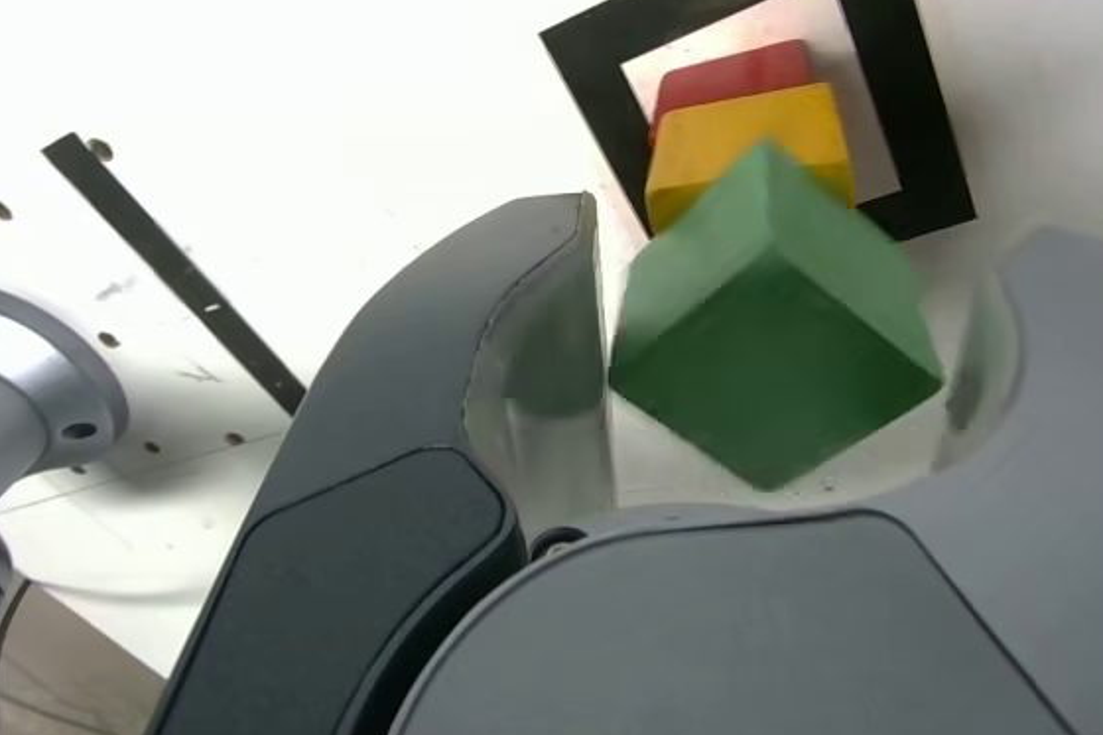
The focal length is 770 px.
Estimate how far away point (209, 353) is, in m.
0.327
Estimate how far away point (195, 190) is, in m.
0.276
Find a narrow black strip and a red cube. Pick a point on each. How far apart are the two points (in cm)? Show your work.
Narrow black strip: pixel (162, 261), depth ≈ 29.9 cm
Red cube: pixel (733, 77), depth ≈ 20.6 cm
Difference in the image plane ≈ 21.1 cm
Depth difference = 29.9 - 20.6 = 9.3 cm
Straight-line distance = √(difference in the image plane² + depth difference²) = √(21.1² + 9.3²) = 23.1 cm
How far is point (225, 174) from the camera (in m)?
0.270
